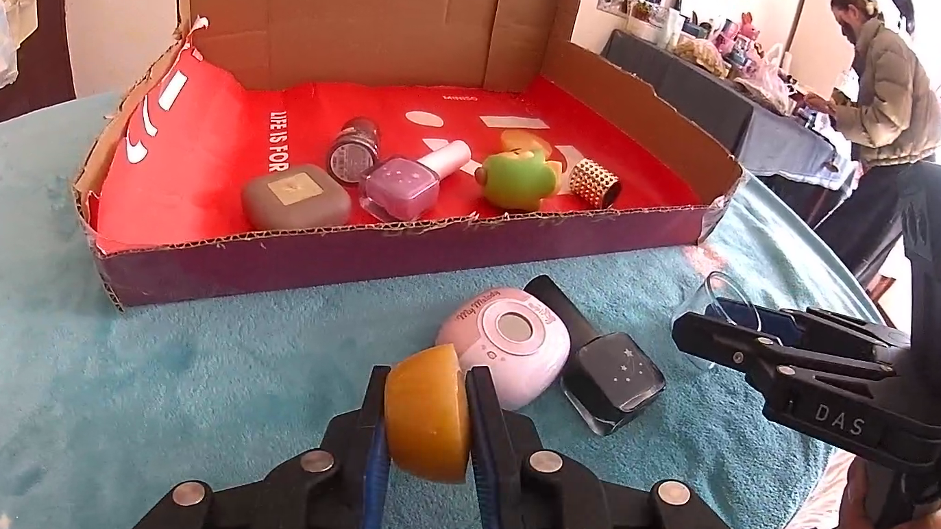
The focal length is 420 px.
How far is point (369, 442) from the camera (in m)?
0.085
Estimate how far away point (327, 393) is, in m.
0.148
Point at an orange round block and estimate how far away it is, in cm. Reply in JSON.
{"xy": [425, 390], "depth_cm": 9.6}
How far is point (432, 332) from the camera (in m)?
0.177
